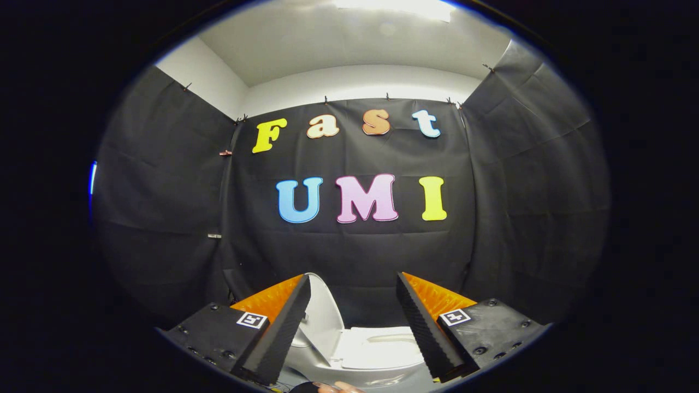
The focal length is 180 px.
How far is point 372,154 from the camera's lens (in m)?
1.09

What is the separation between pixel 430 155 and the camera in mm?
1091

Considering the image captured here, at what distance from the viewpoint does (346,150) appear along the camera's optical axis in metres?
1.11

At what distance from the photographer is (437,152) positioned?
1.10 meters

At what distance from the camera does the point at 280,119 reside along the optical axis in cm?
121.3

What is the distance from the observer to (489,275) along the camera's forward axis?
2.606 feet

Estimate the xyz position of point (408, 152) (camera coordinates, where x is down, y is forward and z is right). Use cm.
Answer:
(-39.2, 109.8, 36.1)

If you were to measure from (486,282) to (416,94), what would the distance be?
1758 mm

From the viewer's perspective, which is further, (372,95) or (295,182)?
(372,95)

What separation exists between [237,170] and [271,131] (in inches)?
17.15

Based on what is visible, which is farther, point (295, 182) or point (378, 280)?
point (295, 182)

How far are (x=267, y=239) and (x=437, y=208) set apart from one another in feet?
3.51

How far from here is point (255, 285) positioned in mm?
961

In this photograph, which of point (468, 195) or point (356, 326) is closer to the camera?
point (356, 326)

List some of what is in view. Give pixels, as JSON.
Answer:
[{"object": "toilet lid", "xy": [322, 319]}, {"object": "seat", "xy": [382, 346]}]

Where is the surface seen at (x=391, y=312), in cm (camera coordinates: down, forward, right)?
(77.2, 89.8, 23.1)

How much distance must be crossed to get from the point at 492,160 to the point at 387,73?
137.4 centimetres

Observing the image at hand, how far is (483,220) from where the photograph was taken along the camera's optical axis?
0.95 metres
